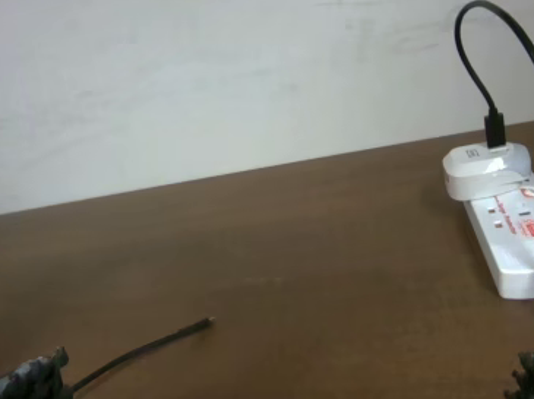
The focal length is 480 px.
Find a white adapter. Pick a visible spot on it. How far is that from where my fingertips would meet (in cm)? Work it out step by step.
Where the fingertips would meet: at (293, 386), depth ≈ 9.5 cm
White adapter: at (484, 171), depth ≈ 39.4 cm
Forward = object depth - fingertip depth = 39.4 - 9.5 = 29.9 cm
Right of the fingertips ≈ 15.9 cm
Down from the fingertips ≈ -6.8 cm
Distance = √(forward² + right² + down²) = √(29.9² + 15.9² + (-6.8)²) = 34.5 cm
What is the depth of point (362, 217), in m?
0.480
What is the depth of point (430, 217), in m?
0.451
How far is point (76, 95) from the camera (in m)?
0.621
